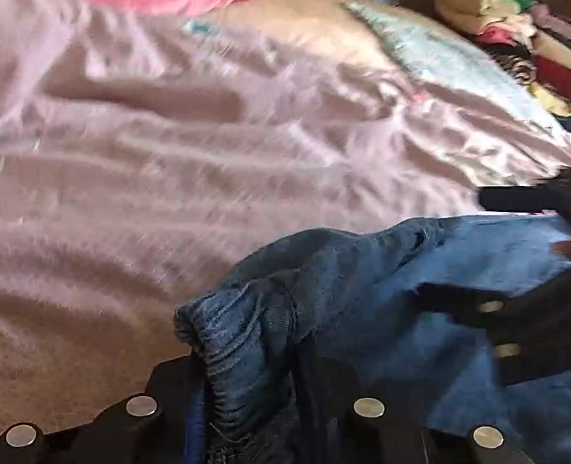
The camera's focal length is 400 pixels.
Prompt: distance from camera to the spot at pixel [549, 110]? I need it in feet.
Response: 4.7 feet.

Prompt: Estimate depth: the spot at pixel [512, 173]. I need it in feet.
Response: 1.3 feet.

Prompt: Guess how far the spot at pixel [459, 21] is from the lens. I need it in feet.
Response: 4.9 feet.

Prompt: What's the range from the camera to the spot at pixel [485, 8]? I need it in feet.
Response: 4.4 feet.

